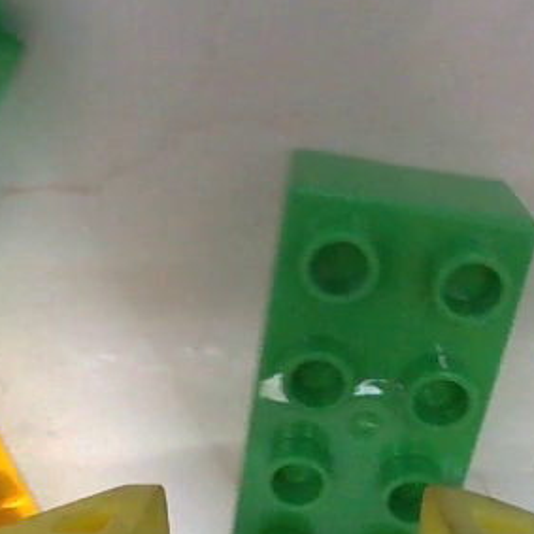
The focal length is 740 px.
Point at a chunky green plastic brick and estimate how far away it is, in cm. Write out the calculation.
Position in the image: (404, 261)
Edges: (260, 367), (485, 403)
Size in pixels = sqrt((485 - 260)^2 + (403 - 367)^2) = 228 px
Actual size: about 3.0 cm
Depth = focal length * actual size / size in pixels = 740 * 3.0 / 228 = 9.7 cm
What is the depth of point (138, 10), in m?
0.100
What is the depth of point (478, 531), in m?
0.078
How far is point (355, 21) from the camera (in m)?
0.099
